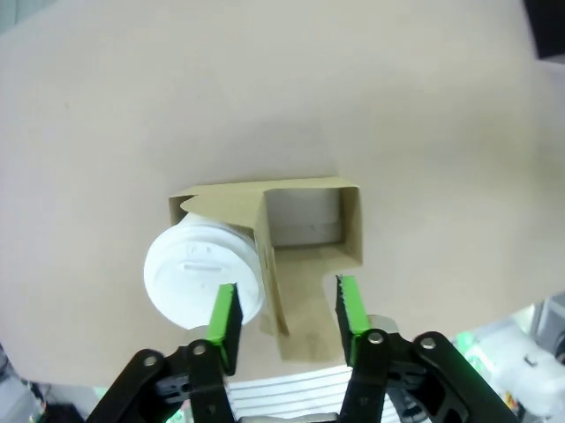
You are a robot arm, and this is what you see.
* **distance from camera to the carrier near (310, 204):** 38.2 centimeters
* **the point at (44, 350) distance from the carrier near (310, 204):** 50.7 centimeters
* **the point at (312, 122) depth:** 36.2 centimeters
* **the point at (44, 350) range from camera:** 40.7 centimeters
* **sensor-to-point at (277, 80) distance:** 35.1 centimeters
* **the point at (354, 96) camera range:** 35.8 centimeters
